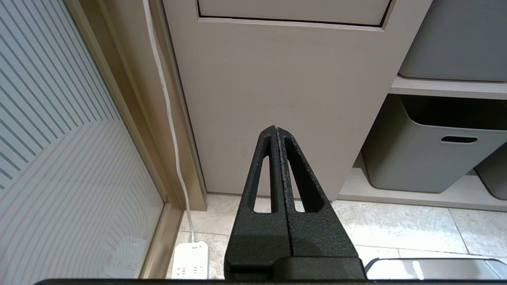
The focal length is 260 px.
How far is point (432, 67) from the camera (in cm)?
49.5
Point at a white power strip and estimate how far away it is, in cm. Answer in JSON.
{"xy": [191, 264], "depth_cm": 70.7}
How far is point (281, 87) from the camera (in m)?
0.520
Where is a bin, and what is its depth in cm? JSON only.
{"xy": [435, 133], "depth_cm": 60.8}
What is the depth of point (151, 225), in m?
0.656
